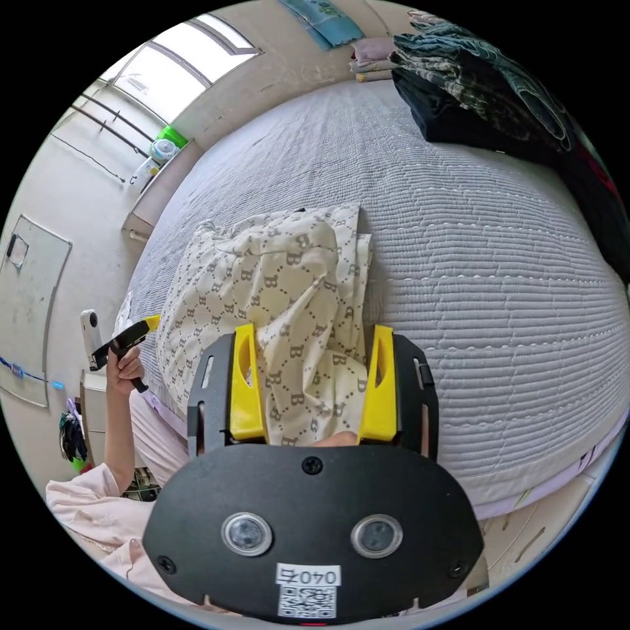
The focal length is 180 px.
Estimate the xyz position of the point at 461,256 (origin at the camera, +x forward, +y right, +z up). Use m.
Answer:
(0.142, 0.144, 0.066)

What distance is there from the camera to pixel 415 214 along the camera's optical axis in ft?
0.566

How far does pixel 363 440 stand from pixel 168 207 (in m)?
1.521

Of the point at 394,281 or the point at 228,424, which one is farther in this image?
the point at 394,281

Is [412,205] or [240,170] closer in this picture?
[412,205]

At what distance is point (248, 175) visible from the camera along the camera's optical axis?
40.3 centimetres

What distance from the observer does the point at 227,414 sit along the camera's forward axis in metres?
0.063

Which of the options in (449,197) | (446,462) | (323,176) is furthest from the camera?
(323,176)

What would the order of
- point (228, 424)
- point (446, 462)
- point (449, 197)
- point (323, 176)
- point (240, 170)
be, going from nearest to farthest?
1. point (228, 424)
2. point (446, 462)
3. point (449, 197)
4. point (323, 176)
5. point (240, 170)

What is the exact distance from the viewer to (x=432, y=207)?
0.544ft

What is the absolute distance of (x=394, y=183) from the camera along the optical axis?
0.195 m

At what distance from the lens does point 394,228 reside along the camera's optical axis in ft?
0.591

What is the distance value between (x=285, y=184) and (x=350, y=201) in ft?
0.571

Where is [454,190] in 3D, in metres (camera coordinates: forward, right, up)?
(0.157, 0.175, 0.167)

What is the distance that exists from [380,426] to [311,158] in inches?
17.79

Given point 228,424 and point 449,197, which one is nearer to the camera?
point 228,424

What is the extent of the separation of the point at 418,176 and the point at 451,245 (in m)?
0.126

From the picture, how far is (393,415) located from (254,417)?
5.5cm

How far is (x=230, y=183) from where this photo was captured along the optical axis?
1.466 ft

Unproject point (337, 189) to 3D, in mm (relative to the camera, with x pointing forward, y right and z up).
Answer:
(236, 33, 202)

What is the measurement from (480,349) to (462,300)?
0.046m

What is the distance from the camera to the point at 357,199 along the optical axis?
0.695 ft

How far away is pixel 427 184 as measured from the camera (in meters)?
0.174
